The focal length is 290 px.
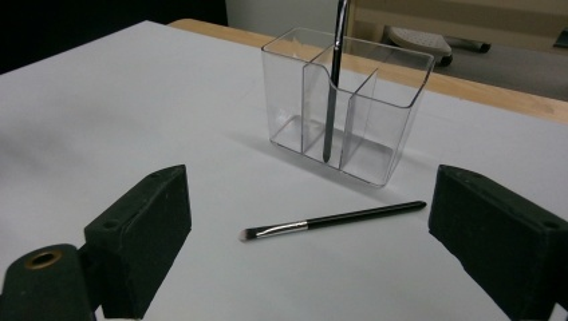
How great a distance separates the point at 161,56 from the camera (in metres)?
0.476

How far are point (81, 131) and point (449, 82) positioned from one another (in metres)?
0.495

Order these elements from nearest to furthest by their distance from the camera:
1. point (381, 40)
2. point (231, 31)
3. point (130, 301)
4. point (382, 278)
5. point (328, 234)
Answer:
point (130, 301), point (382, 278), point (328, 234), point (231, 31), point (381, 40)

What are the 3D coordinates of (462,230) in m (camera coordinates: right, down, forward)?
(0.052, 0.020, 0.084)

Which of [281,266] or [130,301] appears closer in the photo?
[130,301]

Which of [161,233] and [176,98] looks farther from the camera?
[176,98]

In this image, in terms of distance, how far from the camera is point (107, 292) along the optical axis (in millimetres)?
64

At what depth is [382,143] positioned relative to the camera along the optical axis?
22.8 centimetres

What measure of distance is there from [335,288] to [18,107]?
449mm

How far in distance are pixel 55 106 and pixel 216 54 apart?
236 millimetres

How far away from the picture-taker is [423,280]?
19.9 centimetres

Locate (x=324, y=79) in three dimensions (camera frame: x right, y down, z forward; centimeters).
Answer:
(3.1, -6.1, 22.1)

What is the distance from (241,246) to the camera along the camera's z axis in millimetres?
223

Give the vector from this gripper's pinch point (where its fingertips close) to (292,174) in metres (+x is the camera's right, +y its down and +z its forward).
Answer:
(0.000, 0.007, 0.163)

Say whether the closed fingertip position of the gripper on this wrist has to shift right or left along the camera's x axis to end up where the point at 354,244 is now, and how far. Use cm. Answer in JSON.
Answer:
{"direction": "right", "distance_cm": 4.5}

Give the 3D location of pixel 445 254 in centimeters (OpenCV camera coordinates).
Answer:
(11.9, 7.0, 21.2)

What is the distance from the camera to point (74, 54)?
1.633 ft

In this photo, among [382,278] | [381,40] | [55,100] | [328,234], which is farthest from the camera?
[381,40]

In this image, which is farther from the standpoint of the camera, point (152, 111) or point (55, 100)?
point (55, 100)

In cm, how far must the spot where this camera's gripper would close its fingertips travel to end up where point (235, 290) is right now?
12.7

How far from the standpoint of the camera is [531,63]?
1649mm

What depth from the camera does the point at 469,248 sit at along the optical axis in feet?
0.268

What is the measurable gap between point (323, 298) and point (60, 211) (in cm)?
23.4

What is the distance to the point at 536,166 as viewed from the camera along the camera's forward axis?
0.893 feet

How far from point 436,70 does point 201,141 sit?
1725mm

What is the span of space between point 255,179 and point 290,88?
0.291 ft

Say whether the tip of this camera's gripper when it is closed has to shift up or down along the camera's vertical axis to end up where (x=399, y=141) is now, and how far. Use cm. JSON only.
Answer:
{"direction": "up", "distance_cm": 2.1}
